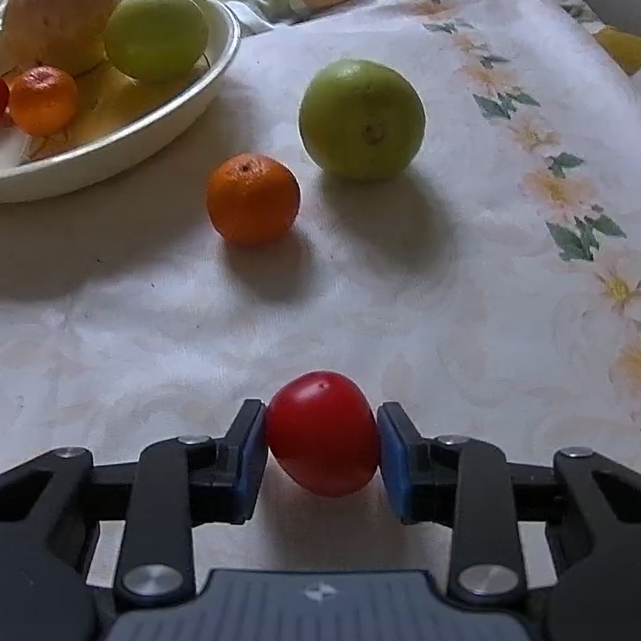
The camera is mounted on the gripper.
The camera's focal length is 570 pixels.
Would the red tomato located at 324,443 take up more of the picture if it were relocated to the green apple's position?
Options: no | yes
Answer: no
Suppose a depth-based mist overlay is applied to the picture. Which of the red tomato located at 324,443 or the mandarin located at 253,197 would be hidden less by the mist?
Options: the red tomato | the mandarin
Answer: the red tomato
If a finger tracing straight across the picture must touch the green apple before the mandarin located at 253,197, does it start from the right or left?
Options: left | right
Answer: right
Assuming grippers parked at each side edge of the image and the closer one picks things up, will the right gripper pick up the cream oval bowl located at 173,131?
Options: no | yes
Answer: no
Suppose the photo is turned upside down. Does the green apple end up nearer the top than the red tomato located at 324,443?
Options: yes | no
Answer: no
If you number the objects in this photo along a horizontal line so that the green apple gets a larger number than the mandarin located at 253,197, do you start counting from the right or left?
Options: right | left
Answer: left
